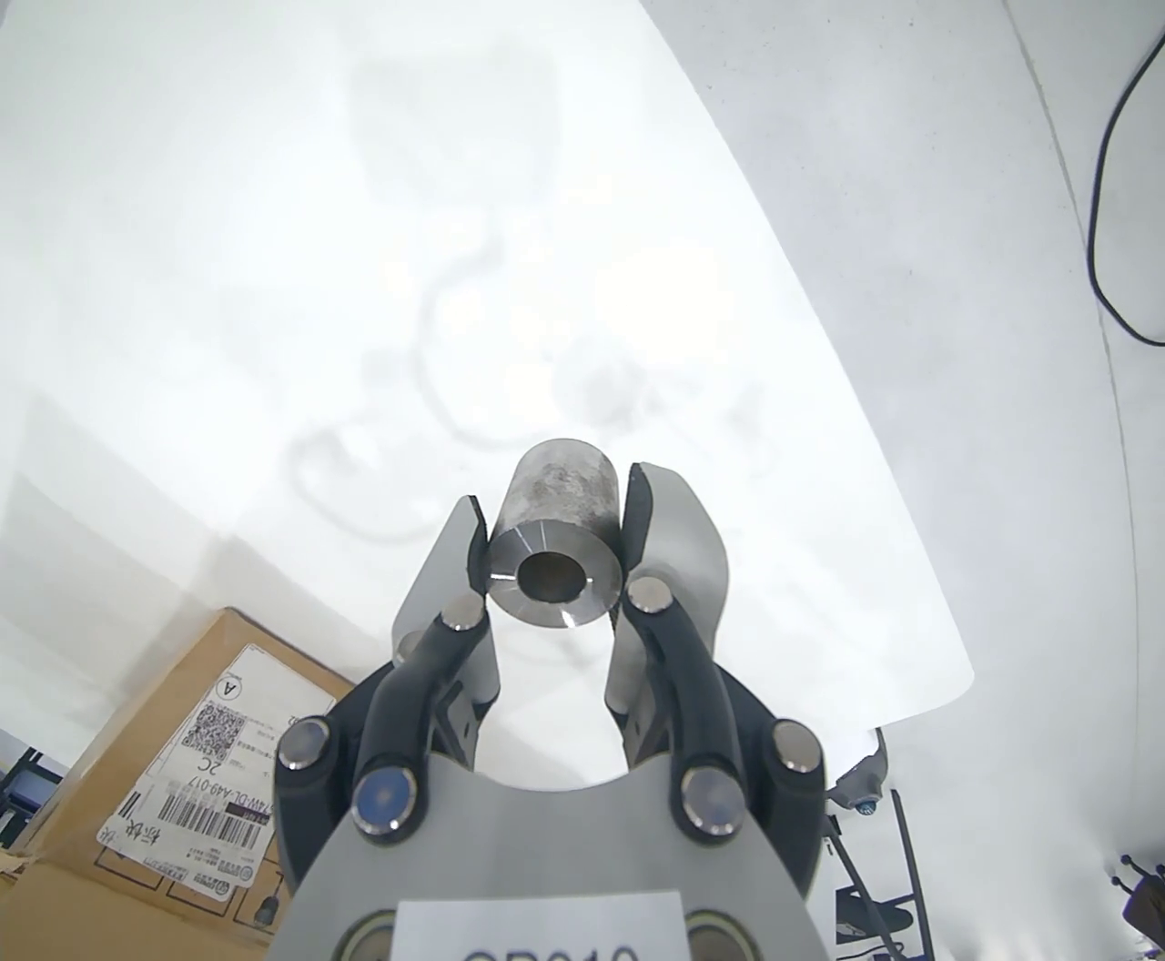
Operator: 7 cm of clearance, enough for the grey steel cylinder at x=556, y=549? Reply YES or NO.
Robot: YES
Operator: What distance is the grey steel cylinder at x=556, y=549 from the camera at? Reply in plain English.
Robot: I'd say 10.8 cm.
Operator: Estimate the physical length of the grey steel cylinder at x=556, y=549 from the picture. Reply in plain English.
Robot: around 5.3 cm
